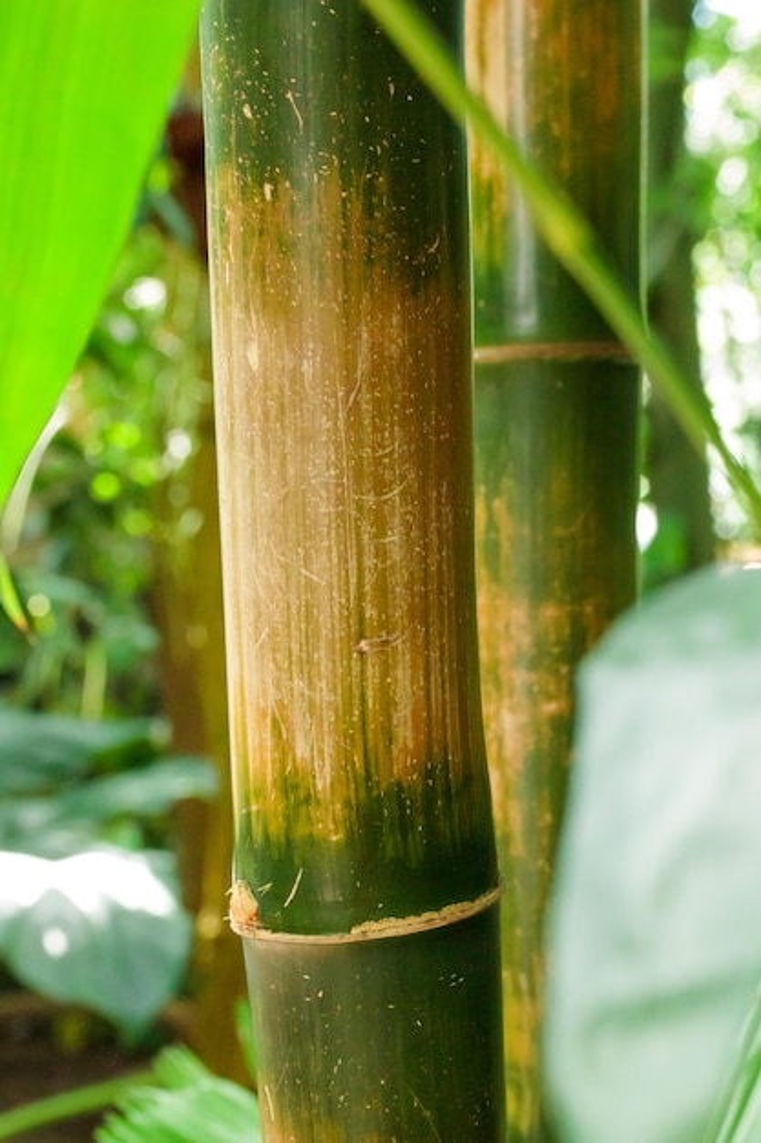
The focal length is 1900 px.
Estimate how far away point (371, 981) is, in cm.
73.2
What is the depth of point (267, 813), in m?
0.74
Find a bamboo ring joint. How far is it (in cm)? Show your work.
Position in the image: (360, 932)
Opposite edges: (232, 924), (499, 899)
Apparent size = sqrt((499 - 232)^2 + (924 - 899)^2) = 268 px
True size ≈ 10.5 cm
Distance = focal length * true size / apparent size = 1900 * 10.5 / 268 = 74.4 cm
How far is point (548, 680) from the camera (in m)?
0.95
